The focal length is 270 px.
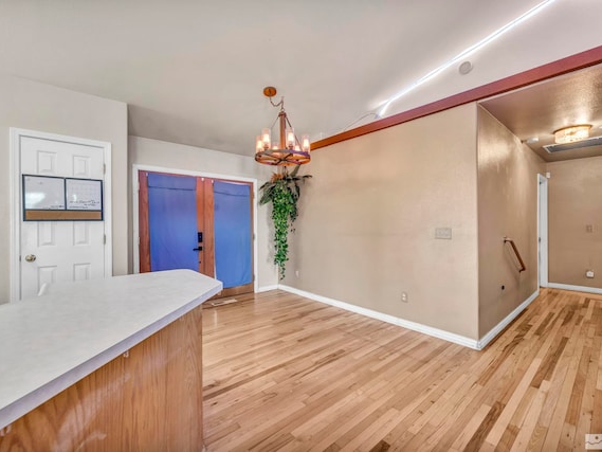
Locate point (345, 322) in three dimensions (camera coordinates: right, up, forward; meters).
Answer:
(0.61, -1.31, 3.61)

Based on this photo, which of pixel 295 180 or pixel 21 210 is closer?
pixel 21 210

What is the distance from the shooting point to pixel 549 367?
7.76 feet

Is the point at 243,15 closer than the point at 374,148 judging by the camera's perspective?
Yes

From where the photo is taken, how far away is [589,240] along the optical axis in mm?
4728

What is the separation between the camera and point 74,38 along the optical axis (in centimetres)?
234

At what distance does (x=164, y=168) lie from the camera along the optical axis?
441cm

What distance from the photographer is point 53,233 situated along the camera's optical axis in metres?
2.79

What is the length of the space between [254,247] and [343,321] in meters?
2.46

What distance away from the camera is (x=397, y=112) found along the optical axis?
11.4 feet

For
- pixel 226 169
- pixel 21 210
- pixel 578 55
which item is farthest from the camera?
pixel 226 169

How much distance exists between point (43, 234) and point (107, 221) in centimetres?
52

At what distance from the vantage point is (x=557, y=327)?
3222mm

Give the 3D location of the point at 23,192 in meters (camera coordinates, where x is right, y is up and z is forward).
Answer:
(-2.62, 0.32, 2.64)

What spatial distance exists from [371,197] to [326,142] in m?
1.28

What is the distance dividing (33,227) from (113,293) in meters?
2.13

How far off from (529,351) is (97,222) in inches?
188

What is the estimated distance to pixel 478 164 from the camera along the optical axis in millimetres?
2740

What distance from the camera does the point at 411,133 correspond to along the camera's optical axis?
129 inches

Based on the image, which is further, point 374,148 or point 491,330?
point 374,148

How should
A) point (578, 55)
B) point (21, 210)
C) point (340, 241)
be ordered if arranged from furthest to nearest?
1. point (340, 241)
2. point (21, 210)
3. point (578, 55)

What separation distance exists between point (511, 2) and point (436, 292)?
285 centimetres

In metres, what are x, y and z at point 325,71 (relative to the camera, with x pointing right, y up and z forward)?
(0.29, 1.76, 3.04)
